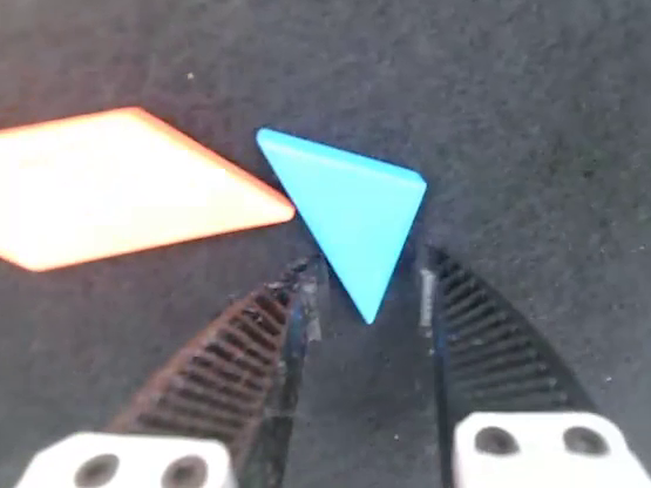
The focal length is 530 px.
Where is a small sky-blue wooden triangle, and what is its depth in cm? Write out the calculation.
Location: (352, 214)
Edge pixels: (309, 229), (409, 169)
Apparent span = sqrt((409 - 309)**2 + (229 - 169)**2) = 117 px
Actual span ~ 2.3 cm
Depth = focal length * actual span / apparent span = 530 * 2.3 / 117 = 10.4 cm
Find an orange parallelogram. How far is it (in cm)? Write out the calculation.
Location: (117, 189)
Edge pixels: (125, 108), (150, 248)
Apparent span = sqrt((150 - 125)**2 + (248 - 108)**2) = 142 px
Actual span ~ 2.7 cm
Depth = focal length * actual span / apparent span = 530 * 2.7 / 142 = 10.1 cm
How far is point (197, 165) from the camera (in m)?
0.097
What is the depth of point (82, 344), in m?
0.114
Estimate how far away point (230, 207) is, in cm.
10.2
